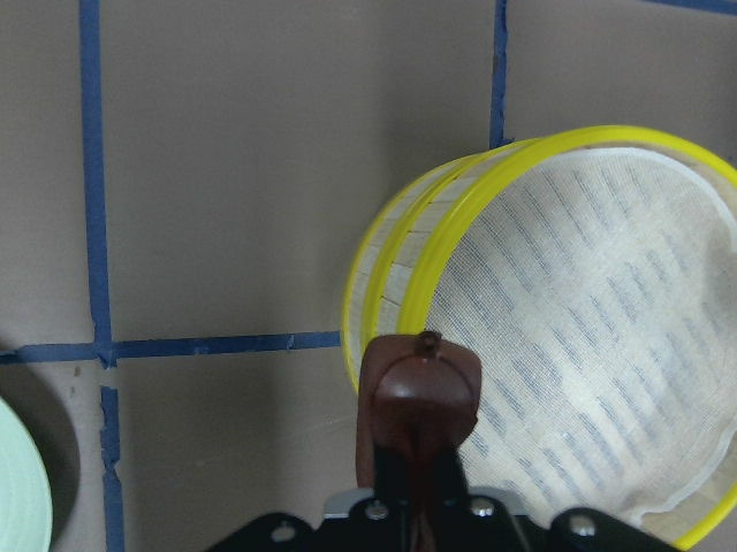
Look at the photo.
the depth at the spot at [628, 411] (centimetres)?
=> 29.5 centimetres.
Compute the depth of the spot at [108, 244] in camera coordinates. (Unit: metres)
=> 0.303 metres.
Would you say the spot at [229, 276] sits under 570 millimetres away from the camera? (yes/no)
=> Yes.
